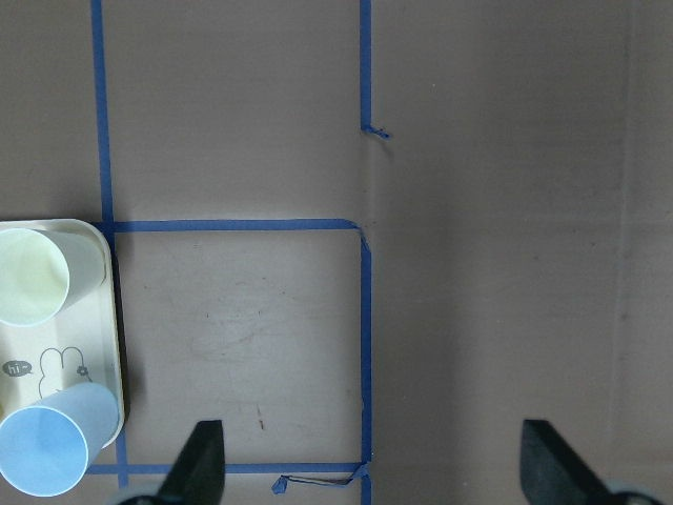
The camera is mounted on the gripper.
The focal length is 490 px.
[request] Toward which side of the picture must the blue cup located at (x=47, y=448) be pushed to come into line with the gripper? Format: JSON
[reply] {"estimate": "right"}
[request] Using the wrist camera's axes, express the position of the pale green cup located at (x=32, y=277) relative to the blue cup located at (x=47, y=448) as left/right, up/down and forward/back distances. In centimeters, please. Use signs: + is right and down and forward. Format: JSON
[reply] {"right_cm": -2.6, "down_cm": -15.4, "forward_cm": 1.9}
